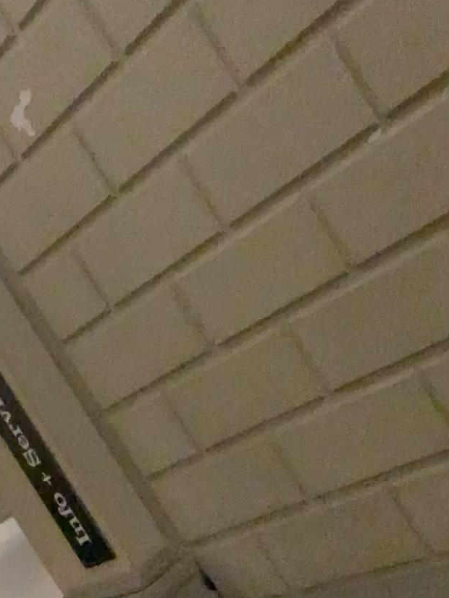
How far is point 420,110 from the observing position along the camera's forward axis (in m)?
2.71

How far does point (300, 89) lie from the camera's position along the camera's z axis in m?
2.90

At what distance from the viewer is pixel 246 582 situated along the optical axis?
12.6 feet

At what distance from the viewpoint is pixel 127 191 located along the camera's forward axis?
3.46 meters

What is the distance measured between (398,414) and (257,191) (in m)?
0.72

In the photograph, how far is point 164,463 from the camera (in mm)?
3867

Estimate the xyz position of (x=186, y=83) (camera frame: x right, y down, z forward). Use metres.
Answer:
(-0.10, -0.58, 3.14)

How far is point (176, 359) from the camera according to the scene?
3.63m

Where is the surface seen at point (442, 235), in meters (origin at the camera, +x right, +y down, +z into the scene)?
(0.53, -0.15, 2.81)

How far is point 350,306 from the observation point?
3.09 metres

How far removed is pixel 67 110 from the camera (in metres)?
3.49

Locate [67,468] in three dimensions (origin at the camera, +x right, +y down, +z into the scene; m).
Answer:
(-0.55, 0.60, 4.03)

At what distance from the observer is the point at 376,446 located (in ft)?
10.6
